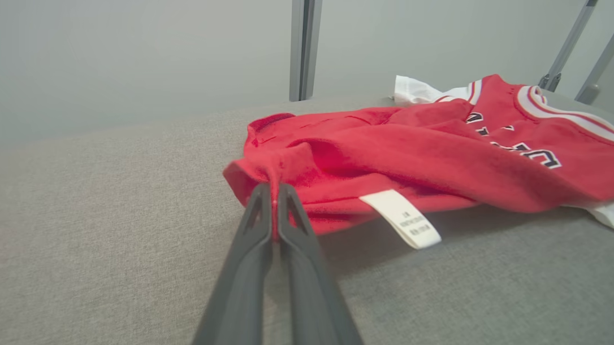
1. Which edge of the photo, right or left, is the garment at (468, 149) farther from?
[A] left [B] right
A
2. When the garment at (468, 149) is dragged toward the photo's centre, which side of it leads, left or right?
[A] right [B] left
B
